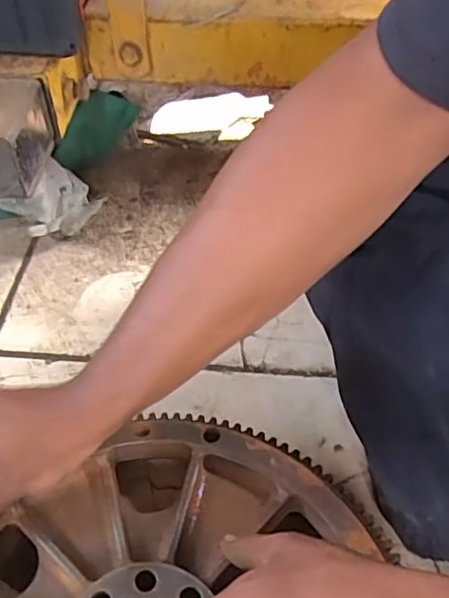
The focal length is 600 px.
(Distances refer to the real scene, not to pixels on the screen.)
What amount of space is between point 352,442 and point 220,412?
0.107m

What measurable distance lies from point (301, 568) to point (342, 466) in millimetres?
186

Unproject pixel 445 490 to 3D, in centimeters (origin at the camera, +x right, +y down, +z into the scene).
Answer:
(13.8, 12.2, 37.9)

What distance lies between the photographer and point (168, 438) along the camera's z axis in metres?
0.419

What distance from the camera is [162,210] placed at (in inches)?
26.42

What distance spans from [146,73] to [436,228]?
1.338 feet

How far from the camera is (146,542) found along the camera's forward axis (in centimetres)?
38.1

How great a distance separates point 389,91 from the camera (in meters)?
0.303

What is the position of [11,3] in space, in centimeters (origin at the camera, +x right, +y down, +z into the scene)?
(-18.7, -25.6, 52.8)

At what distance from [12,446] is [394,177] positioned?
0.267 m

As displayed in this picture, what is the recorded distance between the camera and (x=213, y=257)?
0.338m

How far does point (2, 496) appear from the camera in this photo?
35.3 centimetres

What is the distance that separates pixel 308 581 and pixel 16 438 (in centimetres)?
19.0

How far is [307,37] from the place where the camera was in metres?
0.606

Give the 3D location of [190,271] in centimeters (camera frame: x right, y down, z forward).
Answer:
(-2.1, -1.4, 34.3)

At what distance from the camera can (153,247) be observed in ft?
2.065

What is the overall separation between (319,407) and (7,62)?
42.3cm

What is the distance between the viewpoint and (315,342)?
0.544 m
